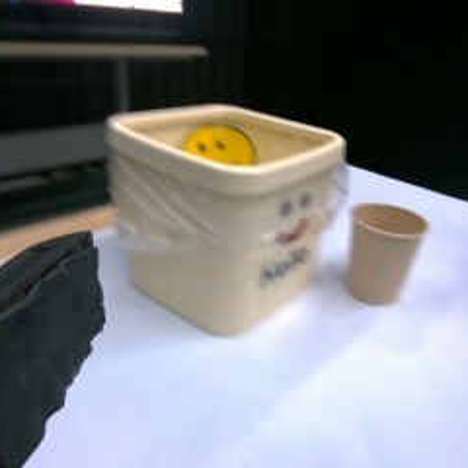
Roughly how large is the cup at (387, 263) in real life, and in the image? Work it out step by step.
Physical span ~ 9.8 cm
Edge pixels: (385, 303), (390, 206)
Span in the image = sqrt((390 - 385)**2 + (303 - 206)**2) = 97 px
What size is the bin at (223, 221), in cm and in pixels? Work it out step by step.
Physical span ~ 18.4 cm
Edge pixels: (117, 220), (328, 220)
Span in the image = 328 - 117 = 211 px
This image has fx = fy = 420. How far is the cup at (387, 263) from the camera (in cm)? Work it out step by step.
Distance from the camera = focal length * physical span / span in the image = 420 * 9.8 / 97 = 42.4 cm
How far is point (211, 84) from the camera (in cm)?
250.2
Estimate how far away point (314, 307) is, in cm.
39.9
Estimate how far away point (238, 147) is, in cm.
45.4
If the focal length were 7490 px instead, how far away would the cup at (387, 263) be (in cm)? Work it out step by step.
Distance from the camera = focal length * physical span / span in the image = 7490 * 9.8 / 97 = 756.7 cm
